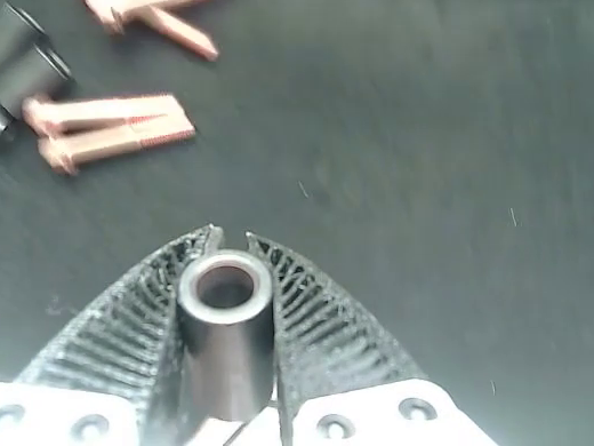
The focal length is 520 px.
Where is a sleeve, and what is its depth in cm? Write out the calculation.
Position in the image: (226, 337)
Edges: (223, 249), (228, 420)
Span in pixels = sqrt((228 - 223)^2 + (420 - 249)^2) = 171 px
Actual span ≈ 3.6 cm
Depth = focal length * actual span / span in pixels = 520 * 3.6 / 171 = 10.9 cm
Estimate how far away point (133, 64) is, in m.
0.272
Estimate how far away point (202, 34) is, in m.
0.266
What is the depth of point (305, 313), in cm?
10.1
